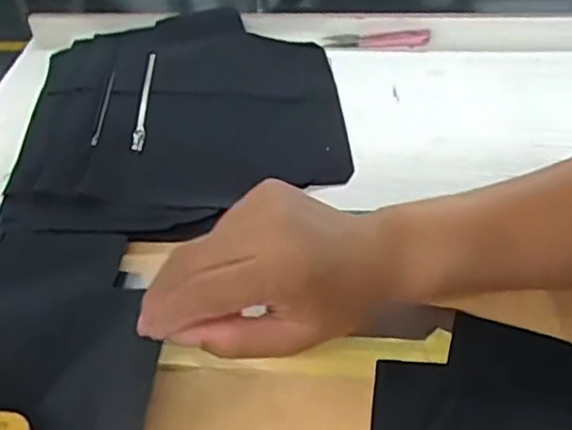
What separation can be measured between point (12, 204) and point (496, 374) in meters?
0.323

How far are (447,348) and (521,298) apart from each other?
6.2 centimetres

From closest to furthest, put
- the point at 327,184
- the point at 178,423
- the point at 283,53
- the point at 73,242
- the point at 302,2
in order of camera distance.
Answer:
the point at 178,423 < the point at 73,242 < the point at 327,184 < the point at 283,53 < the point at 302,2

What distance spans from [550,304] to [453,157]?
6.52 inches

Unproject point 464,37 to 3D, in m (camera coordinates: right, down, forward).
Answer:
(0.171, -0.169, 0.628)

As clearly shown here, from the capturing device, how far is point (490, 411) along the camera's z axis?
0.328 m

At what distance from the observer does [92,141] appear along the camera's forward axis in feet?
1.652

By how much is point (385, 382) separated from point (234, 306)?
0.106m

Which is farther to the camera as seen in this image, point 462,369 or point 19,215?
point 19,215

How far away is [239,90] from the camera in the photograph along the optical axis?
0.558 metres

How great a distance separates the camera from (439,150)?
1.718 feet

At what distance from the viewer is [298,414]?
0.336 m

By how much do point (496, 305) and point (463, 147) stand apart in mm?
179

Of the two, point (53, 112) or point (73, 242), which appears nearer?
point (73, 242)

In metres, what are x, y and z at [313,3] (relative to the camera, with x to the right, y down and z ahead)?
(0.110, -0.851, 2.654)

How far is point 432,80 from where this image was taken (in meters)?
0.595

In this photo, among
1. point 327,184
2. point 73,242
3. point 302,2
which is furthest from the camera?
point 302,2

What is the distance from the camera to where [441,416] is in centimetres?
32.6

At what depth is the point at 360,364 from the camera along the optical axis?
0.355 metres

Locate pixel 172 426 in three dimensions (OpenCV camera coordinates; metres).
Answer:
(-0.057, 0.107, 0.335)

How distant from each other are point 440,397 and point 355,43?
0.413 meters

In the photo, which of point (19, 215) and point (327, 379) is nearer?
point (327, 379)

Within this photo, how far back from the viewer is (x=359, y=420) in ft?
1.084
